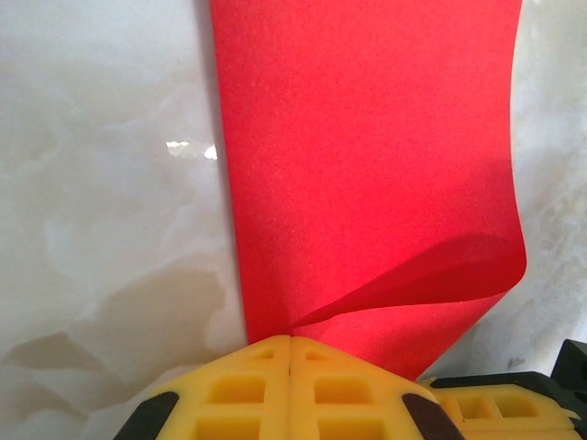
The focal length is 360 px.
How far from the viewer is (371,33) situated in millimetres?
82

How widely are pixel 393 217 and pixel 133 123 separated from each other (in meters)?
0.069

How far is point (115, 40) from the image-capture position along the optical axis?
60 mm

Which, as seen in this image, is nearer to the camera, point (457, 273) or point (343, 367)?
point (343, 367)

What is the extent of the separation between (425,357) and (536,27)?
4.42 inches

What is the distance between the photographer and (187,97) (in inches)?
2.68

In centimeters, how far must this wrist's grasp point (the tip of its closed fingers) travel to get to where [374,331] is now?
2.9

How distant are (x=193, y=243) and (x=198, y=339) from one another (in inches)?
0.91

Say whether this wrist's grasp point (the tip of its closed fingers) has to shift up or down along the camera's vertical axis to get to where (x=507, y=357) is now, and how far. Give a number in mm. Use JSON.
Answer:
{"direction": "down", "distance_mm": 25}

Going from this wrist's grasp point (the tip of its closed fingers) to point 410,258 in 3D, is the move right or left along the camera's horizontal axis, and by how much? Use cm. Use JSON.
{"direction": "right", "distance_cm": 3.6}

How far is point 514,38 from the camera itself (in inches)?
4.18

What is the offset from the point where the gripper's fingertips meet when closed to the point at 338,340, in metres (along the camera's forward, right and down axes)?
(0.008, 0.014, -0.001)

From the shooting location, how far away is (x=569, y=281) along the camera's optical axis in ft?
0.548

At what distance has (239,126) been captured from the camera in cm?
7.4

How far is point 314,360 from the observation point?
0.253ft

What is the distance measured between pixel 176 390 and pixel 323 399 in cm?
2.9

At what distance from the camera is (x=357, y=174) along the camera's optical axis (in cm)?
9.1

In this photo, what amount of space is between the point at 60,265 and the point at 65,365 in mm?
21

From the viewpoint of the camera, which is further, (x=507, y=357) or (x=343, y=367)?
(x=507, y=357)

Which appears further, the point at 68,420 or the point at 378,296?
the point at 378,296

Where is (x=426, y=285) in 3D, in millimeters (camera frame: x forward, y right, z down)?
(114, 44, 20)

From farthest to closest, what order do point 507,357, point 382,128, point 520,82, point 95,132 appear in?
point 507,357 → point 520,82 → point 382,128 → point 95,132

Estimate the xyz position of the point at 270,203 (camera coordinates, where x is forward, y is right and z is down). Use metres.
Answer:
(0.081, -0.004, -0.004)

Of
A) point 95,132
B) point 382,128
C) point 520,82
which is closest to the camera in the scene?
point 95,132

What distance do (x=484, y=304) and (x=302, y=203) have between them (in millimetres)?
92

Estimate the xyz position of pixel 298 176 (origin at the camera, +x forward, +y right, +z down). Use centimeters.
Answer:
(8.3, 0.2, -1.1)

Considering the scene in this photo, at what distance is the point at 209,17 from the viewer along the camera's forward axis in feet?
0.218
